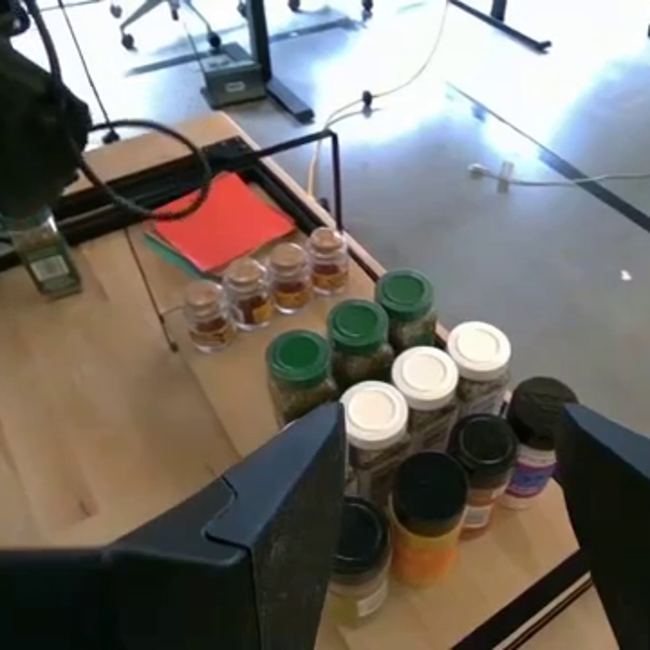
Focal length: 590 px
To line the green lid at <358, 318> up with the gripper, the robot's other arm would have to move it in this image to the right.
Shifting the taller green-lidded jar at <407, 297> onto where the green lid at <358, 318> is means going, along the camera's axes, 3.5 centimeters left, 1.6 centimeters down and 1.8 centimeters back.
